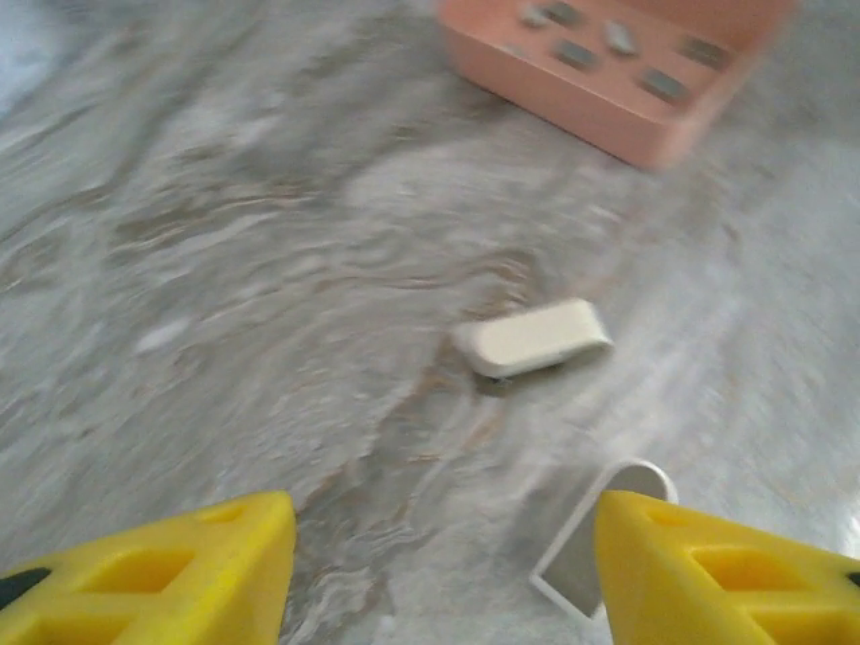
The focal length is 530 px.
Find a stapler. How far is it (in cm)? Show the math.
Position in the image: (532, 337)
Opposite edges: (525, 311), (538, 369)
Span in the image = √((538 - 525)² + (369 - 311)²) = 59 px
Actual span ≈ 2.7 cm
Distance from the camera = focal length × actual span / span in the image = 530 × 2.7 / 59 = 24.3 cm
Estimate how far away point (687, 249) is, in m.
0.282
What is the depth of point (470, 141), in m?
0.335
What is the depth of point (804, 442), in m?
0.234
